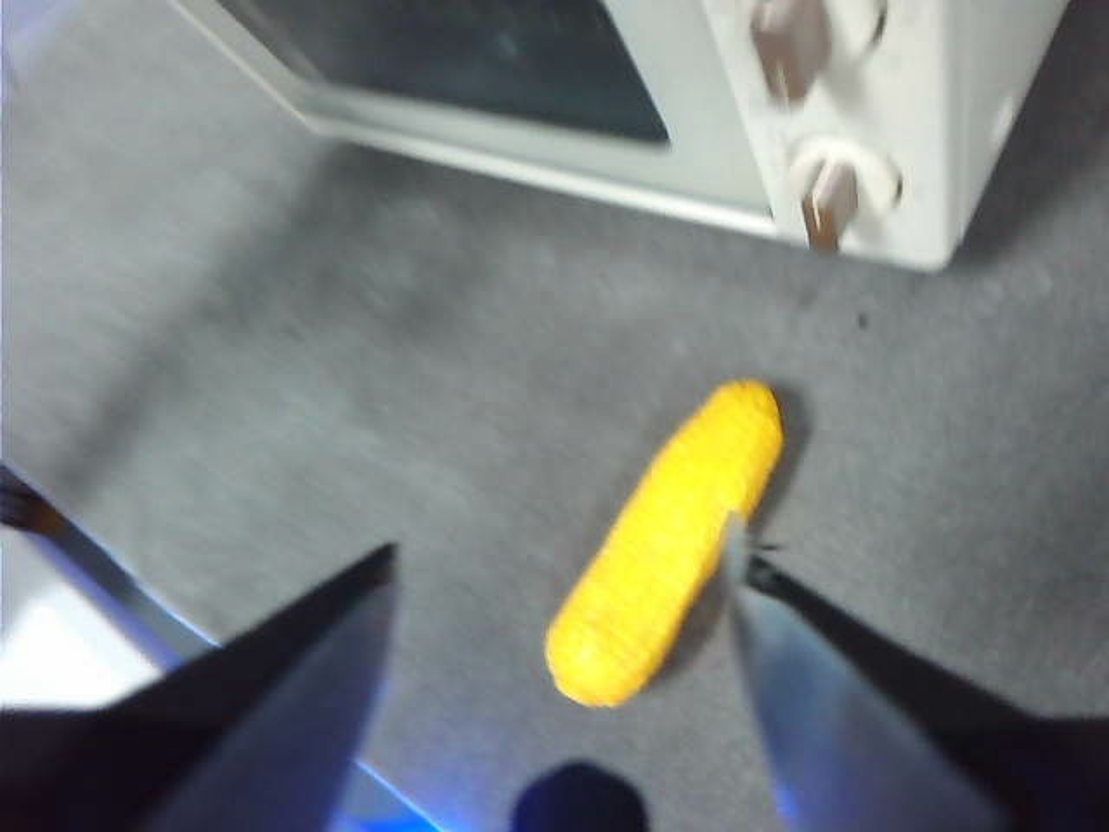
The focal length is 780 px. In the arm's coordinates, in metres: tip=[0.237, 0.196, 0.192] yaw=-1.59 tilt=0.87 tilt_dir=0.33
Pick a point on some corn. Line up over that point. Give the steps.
Corn: at (667, 539)
Spot straight below the gripper: (744, 676)
Gap right in the picture ~ -0.018 m
Gap up in the picture ~ 0.045 m
Picture right, in the arm's axes = (cos(yaw), sin(yaw)) = (cos(-1.59), sin(-1.59)) = (-0.019, -1.000)
Picture up, in the arm's axes = (-sin(yaw), cos(yaw)) = (1.000, -0.019)
Move = gap right * picture right + gap up * picture up = -0.018 * (-0.019, -1.000) + 0.045 * (1.000, -0.019) = (0.045, 0.017) m
Goal = tip + move = (0.237, 0.196) + (0.045, 0.017) = (0.282, 0.213) m
Length of the move = sqrt(0.045**2 + 0.017**2) = 0.048 m
Lined up before the move (within 0.02 m)? 0.048 >= 0.02, so no
